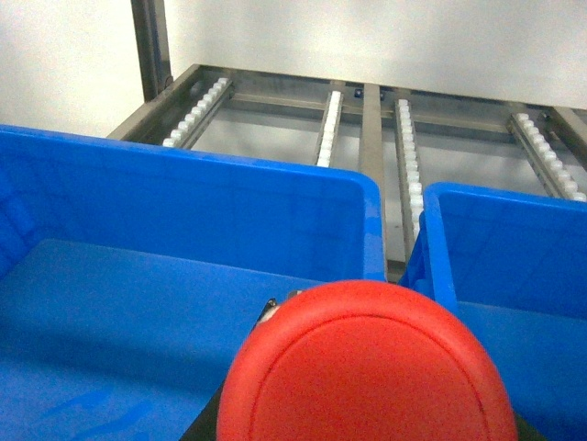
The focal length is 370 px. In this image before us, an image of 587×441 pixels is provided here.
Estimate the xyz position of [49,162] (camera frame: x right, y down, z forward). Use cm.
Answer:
(-27.5, -7.3, 40.3)

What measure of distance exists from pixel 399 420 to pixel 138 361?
0.38m

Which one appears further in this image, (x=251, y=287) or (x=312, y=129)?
(x=312, y=129)

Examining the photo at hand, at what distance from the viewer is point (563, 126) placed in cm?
84.5

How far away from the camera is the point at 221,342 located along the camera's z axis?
0.40 metres

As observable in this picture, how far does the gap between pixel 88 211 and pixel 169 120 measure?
1.446 feet

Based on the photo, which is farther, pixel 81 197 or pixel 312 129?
pixel 312 129

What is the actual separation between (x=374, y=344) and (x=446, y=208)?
1.053ft

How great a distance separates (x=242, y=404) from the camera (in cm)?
6.8

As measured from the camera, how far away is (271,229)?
16.20 inches

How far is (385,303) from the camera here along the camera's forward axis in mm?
76

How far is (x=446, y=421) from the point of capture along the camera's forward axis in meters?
0.07

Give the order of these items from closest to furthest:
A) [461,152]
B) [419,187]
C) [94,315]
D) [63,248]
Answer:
[94,315]
[63,248]
[419,187]
[461,152]

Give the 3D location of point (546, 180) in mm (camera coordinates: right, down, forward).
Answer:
(503, -100, 751)

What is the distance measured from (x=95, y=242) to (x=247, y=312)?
0.738 ft

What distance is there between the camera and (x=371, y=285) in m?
0.08

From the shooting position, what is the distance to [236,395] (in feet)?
0.23
